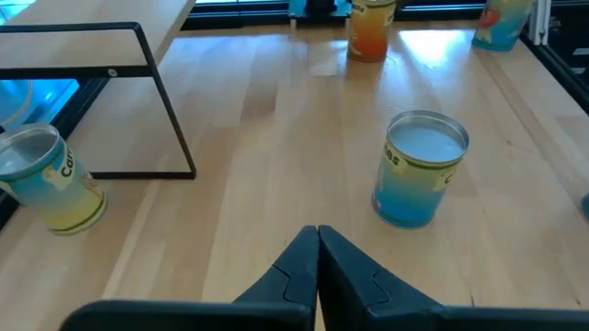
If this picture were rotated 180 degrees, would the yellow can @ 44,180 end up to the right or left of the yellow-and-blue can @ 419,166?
right
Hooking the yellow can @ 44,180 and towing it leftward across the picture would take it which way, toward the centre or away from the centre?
away from the centre
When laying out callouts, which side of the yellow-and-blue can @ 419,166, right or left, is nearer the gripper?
left
